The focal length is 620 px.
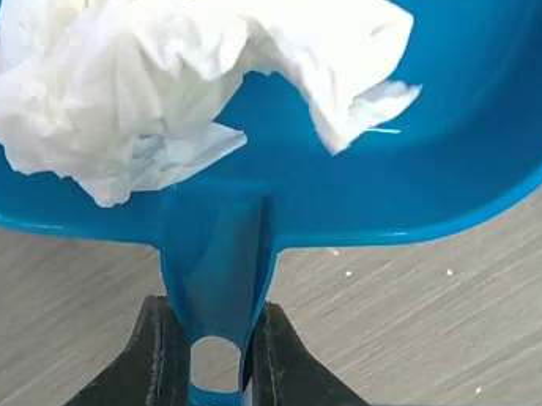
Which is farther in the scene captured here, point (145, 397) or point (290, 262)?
point (290, 262)

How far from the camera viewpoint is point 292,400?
0.083 meters

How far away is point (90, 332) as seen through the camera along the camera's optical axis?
38.2cm

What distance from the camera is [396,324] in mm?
362

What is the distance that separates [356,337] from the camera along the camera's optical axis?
36.5 centimetres

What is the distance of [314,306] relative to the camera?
0.365 metres

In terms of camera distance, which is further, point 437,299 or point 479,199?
point 437,299

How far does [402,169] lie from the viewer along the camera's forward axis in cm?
11.1

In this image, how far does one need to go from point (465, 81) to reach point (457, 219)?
0.027 m

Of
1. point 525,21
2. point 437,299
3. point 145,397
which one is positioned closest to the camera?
point 145,397

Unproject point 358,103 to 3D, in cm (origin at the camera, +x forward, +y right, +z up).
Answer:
(11.7, 1.6, 1.8)

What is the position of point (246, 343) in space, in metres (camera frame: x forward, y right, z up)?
(0.123, -0.005, -0.028)

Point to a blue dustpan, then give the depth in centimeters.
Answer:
(257, 140), 11.9 centimeters

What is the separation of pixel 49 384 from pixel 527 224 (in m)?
0.307

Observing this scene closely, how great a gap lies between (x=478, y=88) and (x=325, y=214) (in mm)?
36

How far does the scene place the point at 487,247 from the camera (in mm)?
350

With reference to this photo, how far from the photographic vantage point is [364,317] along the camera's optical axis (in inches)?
14.29
